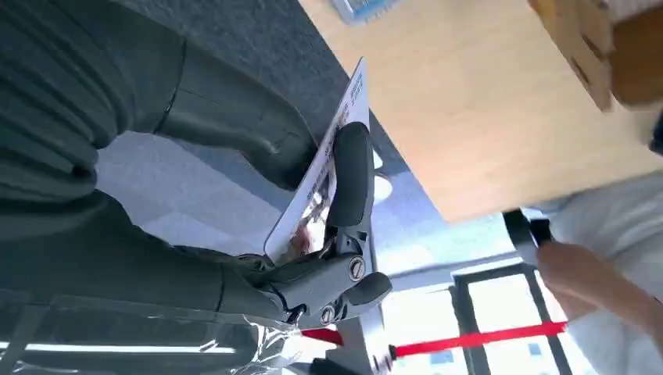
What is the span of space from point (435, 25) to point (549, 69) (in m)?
0.135

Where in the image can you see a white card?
[322,173]

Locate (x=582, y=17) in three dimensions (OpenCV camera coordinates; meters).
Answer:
(0.127, -0.088, 0.171)

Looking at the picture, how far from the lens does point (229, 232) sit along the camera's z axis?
2.308 m

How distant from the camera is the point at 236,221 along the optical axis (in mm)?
2180

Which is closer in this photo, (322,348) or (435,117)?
(435,117)

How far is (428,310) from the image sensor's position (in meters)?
3.357

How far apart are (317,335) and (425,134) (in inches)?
36.47

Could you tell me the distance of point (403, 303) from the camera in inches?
137.86

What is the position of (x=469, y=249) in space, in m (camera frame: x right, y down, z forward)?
(1.183, 0.514, 2.908)

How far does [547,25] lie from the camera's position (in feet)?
0.719

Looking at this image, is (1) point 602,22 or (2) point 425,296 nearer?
(1) point 602,22

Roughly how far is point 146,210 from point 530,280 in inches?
124.12

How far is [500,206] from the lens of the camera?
1.861 feet

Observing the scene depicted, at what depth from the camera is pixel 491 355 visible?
9.619 ft

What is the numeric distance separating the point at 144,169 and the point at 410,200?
4.825 ft

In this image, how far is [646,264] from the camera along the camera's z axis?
2.206 feet

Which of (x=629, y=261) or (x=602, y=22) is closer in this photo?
(x=602, y=22)
